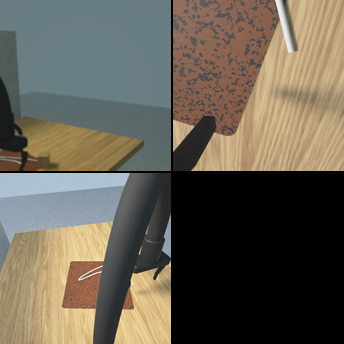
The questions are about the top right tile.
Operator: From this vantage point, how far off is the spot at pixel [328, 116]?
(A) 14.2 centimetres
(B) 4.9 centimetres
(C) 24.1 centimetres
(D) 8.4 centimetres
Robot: (A)
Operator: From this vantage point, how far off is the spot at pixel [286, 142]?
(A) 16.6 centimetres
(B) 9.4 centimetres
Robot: (A)
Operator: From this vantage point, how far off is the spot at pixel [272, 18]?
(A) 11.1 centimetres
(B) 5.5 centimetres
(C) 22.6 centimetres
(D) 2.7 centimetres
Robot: (A)
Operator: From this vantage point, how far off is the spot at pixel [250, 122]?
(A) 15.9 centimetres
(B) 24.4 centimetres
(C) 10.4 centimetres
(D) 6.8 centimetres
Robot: (A)
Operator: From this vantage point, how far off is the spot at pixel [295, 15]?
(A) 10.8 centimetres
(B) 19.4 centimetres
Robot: (A)
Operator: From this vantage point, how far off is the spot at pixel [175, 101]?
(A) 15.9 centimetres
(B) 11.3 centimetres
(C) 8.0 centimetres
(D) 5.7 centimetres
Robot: (A)
